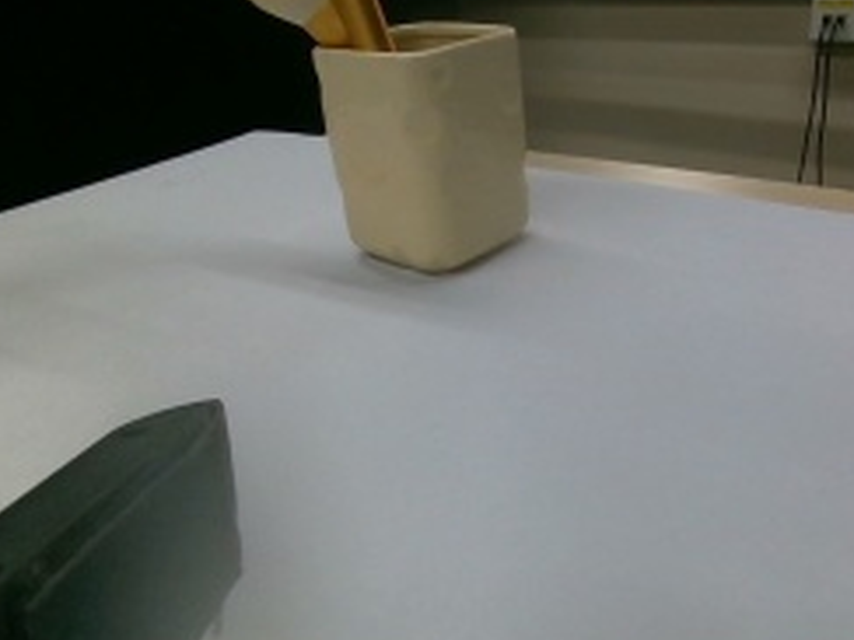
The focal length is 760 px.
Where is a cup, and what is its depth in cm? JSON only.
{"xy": [425, 124], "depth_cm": 34.7}
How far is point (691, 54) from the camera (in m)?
1.48
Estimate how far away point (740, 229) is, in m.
0.42
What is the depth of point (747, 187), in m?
0.54
